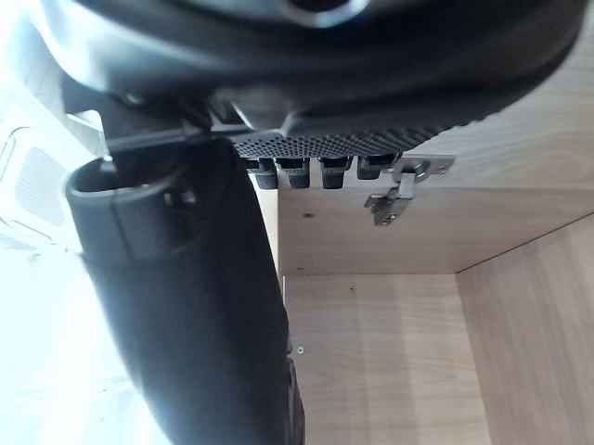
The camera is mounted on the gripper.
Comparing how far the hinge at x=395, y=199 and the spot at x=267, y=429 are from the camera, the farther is the hinge at x=395, y=199.
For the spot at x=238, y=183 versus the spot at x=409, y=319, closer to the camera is the spot at x=238, y=183.
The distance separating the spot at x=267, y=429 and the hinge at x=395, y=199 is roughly 20.6 centimetres.
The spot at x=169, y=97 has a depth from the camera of 4.8 centimetres.
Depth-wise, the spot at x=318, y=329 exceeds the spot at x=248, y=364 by 39.7 centimetres.
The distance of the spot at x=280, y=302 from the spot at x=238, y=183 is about 3.8 centimetres.
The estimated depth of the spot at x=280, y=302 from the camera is 8.1 centimetres.
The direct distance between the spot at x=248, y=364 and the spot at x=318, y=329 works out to 42.2 centimetres.
